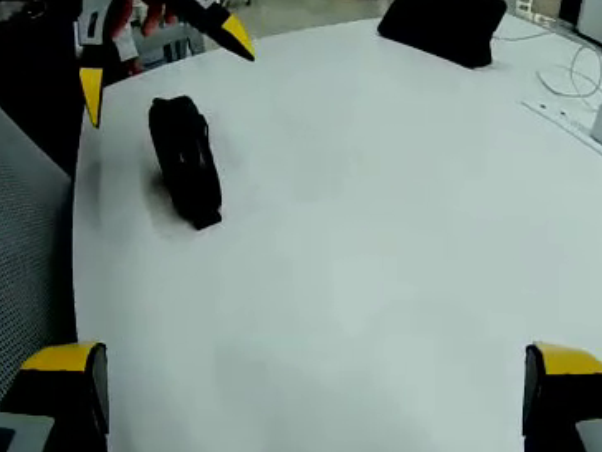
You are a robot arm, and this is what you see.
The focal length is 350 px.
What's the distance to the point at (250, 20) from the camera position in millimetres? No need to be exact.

2966

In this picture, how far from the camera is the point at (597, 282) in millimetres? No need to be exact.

212

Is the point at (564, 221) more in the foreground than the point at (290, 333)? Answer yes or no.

No

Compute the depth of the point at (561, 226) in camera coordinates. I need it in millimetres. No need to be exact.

256

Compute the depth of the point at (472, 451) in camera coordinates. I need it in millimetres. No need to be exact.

153

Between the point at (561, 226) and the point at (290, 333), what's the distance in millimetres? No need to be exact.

253

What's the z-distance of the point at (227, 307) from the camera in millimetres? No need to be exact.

233

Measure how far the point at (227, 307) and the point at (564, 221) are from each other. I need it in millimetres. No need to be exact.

299

